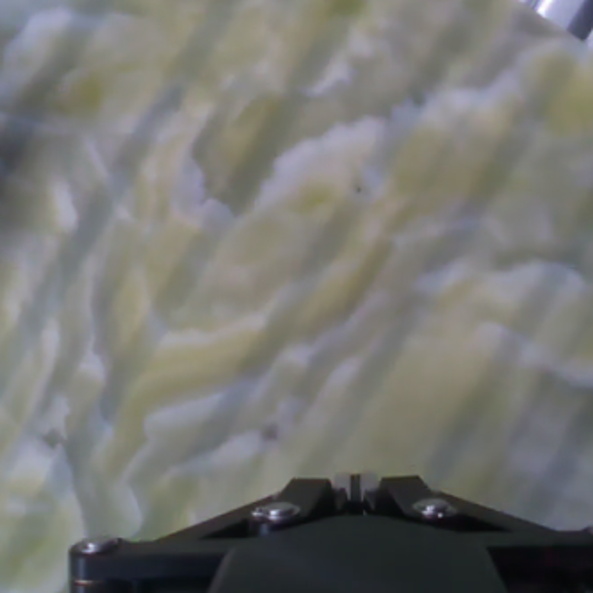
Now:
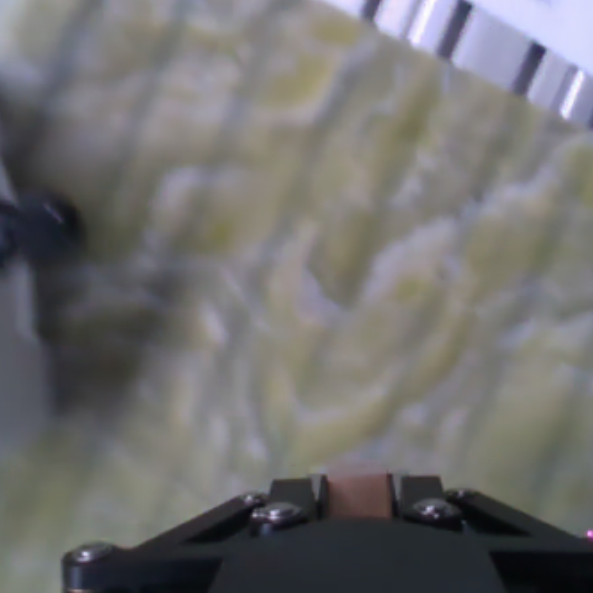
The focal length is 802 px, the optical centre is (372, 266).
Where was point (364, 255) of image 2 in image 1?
[264, 149]
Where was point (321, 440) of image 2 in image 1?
[178, 369]
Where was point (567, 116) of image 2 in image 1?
[544, 14]
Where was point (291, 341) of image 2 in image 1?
[158, 241]
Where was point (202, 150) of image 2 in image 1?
out of view
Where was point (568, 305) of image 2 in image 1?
[509, 250]
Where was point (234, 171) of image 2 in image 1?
[118, 20]
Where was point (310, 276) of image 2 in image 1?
[194, 165]
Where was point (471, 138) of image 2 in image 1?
[419, 23]
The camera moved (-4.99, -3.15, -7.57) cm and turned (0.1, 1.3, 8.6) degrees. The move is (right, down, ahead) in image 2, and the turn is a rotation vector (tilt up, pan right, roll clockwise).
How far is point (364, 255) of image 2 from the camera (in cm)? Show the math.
In image 1: (264, 149)
Lens distortion: small
Corrected for the turn = (264, 149) rotated by (-0.1, -1.3, -8.6) degrees = (229, 169)
Disparity in x = 229 − 364 = -135 px
Pixels from centre = 229 − 372 = -143 px
Depth = (focal length × move right − pixels from centre × move ahead) / disparity = (802 × (-4.99) − (-143) × (-7.57)) / (-135) = (-4001.98 − 1082.51) / (-135) = -5084.49 / (-135) = 37.7 cm
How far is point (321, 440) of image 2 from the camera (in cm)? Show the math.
In image 1: (178, 369)
Lens distortion: small
Corrected for the turn = (178, 369) rotated by (-0.1, -1.3, -8.6) degrees = (176, 400)
Disparity in x = 176 − 321 = -145 px
Pixels from centre = 176 − 372 = -196 px
Depth = (focal length × move right − pixels from centre × move ahead) / disparity = (802 × (-4.99) − (-196) × (-7.57)) / (-145) = (-4001.98 − 1483.72) / (-145) = -5485.7 / (-145) = 37.8 cm
